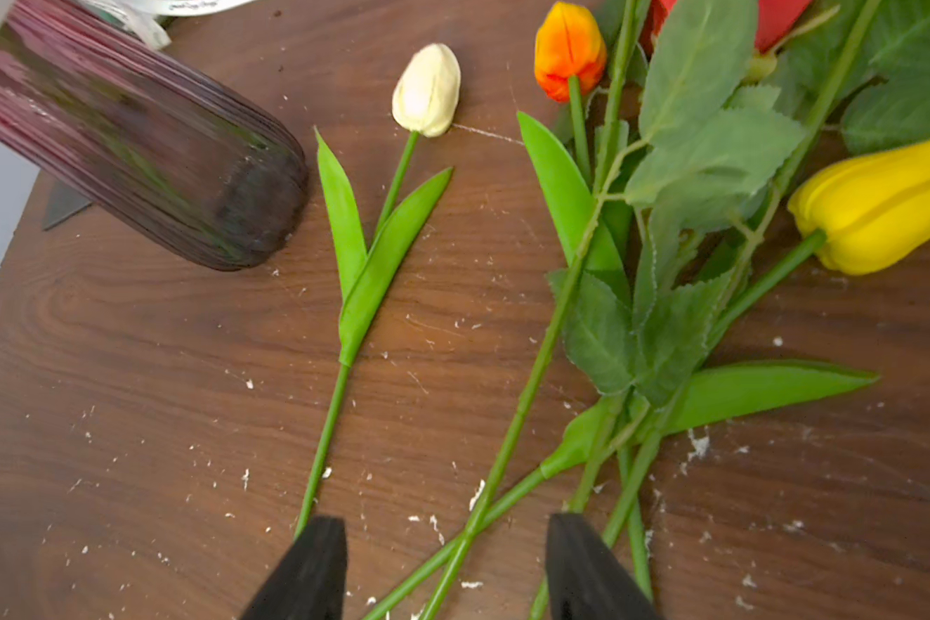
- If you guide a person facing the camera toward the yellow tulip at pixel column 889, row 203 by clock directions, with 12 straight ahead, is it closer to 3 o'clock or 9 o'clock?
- 9 o'clock
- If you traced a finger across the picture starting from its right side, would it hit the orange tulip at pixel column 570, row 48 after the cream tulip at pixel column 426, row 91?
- No
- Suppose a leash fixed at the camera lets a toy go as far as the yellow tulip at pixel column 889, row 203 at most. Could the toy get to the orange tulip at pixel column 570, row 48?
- No
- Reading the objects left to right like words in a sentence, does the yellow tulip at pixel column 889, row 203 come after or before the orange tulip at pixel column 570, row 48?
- After
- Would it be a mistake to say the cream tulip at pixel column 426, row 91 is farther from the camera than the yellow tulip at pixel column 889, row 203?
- No
